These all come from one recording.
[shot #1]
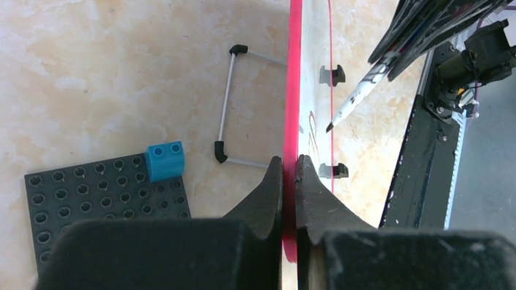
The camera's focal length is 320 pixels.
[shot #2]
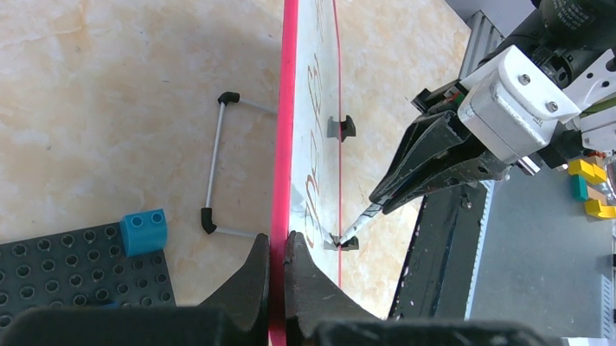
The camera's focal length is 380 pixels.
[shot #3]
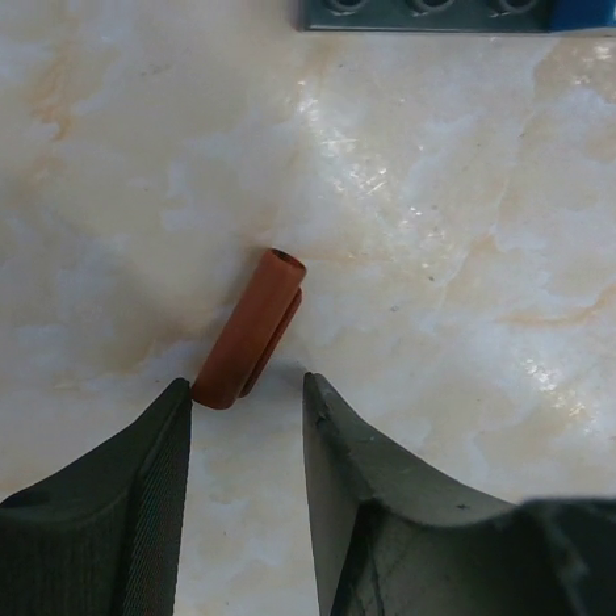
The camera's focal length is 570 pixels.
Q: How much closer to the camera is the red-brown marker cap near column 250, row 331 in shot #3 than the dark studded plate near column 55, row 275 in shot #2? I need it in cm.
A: 14.4 centimeters.
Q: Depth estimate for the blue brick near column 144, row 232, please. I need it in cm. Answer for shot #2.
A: Roughly 29.9 centimeters.
